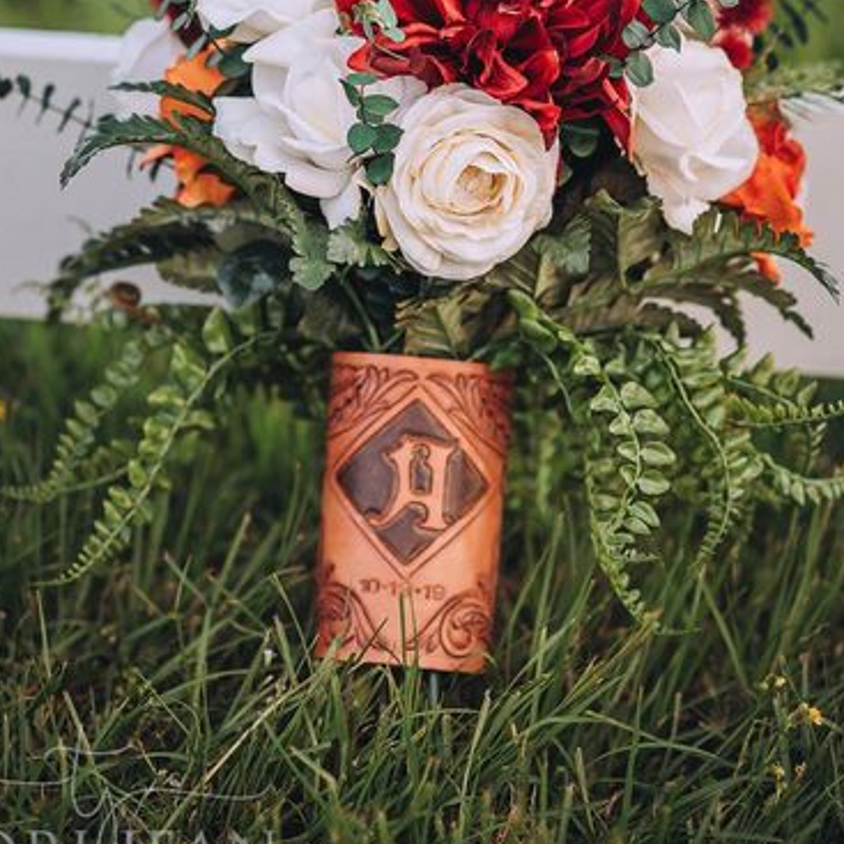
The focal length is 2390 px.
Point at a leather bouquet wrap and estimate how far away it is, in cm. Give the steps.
Position in the image: (412, 509)
Edge pixels: (405, 661), (419, 357)
Size in the image = √((419 - 405)² + (661 - 357)²) = 304 px
True size ≈ 13.9 cm
Distance = focal length · true size / size in the image = 2390 · 13.9 / 304 = 109.3 cm
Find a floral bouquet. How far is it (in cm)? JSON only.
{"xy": [444, 173], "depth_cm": 100.1}
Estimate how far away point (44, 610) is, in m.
1.208
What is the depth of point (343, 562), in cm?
110.0
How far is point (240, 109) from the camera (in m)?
1.042
